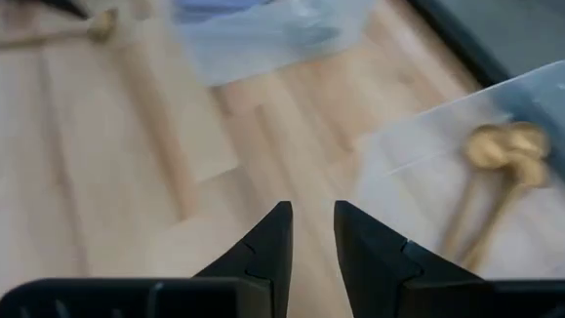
Distance of the gold spoon at x=486, y=150 from the lens?
a. 19.4 inches
b. 35.1 inches
c. 10.7 inches
c. 10.7 inches

Left of the end effector or right of it, where's the gold spoon at x=486, y=150?
a. left
b. right
b. right

